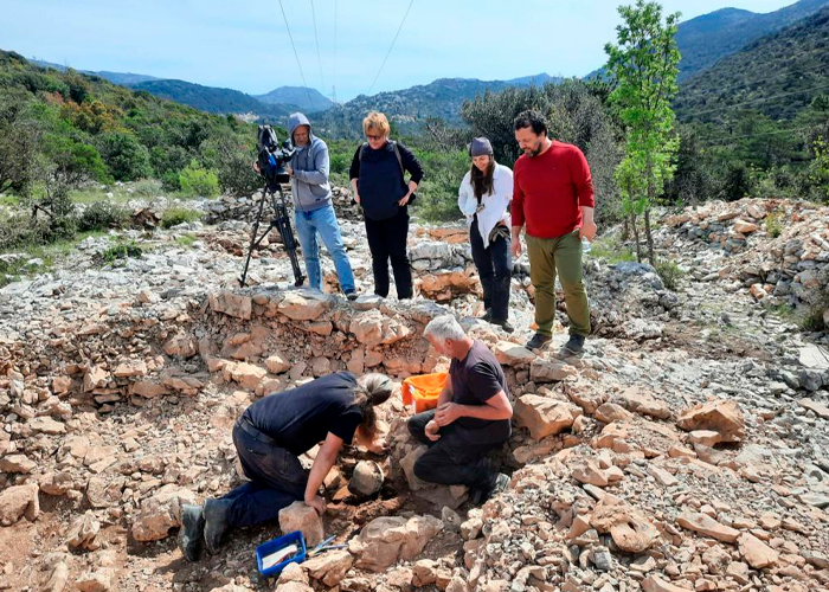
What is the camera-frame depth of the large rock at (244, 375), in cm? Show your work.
Edges: (223, 365), (262, 381)
Real size parallel to the image plane ≈ 35.4 cm
Size in the image = sqrt((262 - 223)^2 + (381 - 365)^2) = 42 px
Focal length ≈ 520 px
Depth = focal length * real size / size in the image = 520 * 35.4 / 42 = 438.3 cm
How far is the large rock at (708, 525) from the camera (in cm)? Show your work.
Edges: (678, 515), (736, 540)
Real size parallel to the image plane ≈ 27.6 cm
Size in the image = sqrt((736 - 678)^2 + (540 - 515)^2) = 63 px
Depth = focal length * real size / size in the image = 520 * 27.6 / 63 = 227.8 cm
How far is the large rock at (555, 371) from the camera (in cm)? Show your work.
Edges: (529, 370), (576, 370)
Real size parallel to the image plane ≈ 33.4 cm
Size in the image = 576 - 529 = 47 px
Depth = focal length * real size / size in the image = 520 * 33.4 / 47 = 369.5 cm
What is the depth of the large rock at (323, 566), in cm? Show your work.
Edges: (301, 566), (352, 566)
Real size parallel to the image plane ≈ 26.0 cm
Size in the image = 352 - 301 = 51 px
Depth = focal length * real size / size in the image = 520 * 26.0 / 51 = 265.1 cm
